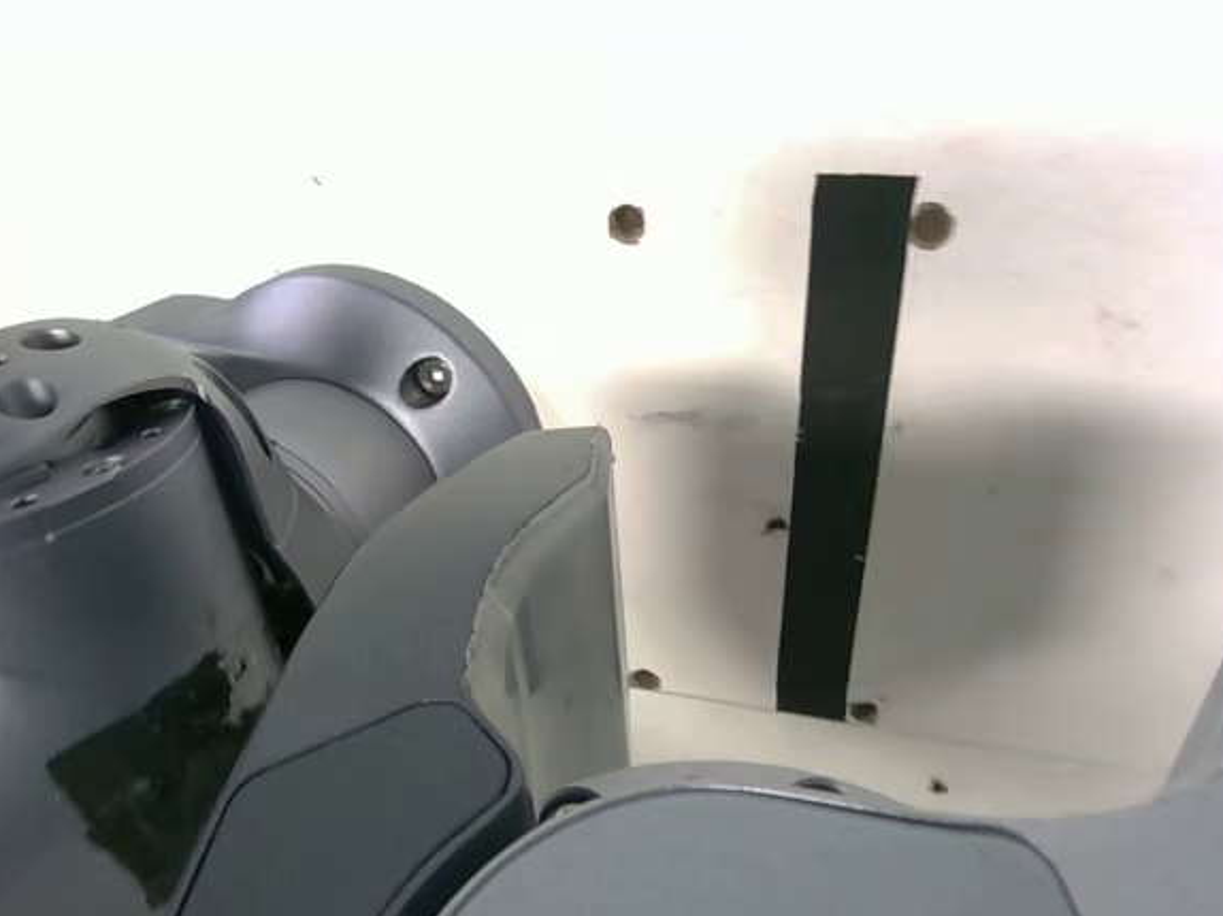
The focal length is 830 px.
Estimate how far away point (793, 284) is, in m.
0.184
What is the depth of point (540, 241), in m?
0.194
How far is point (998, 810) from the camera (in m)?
0.245
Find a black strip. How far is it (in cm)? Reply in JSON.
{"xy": [859, 214], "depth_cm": 17.3}
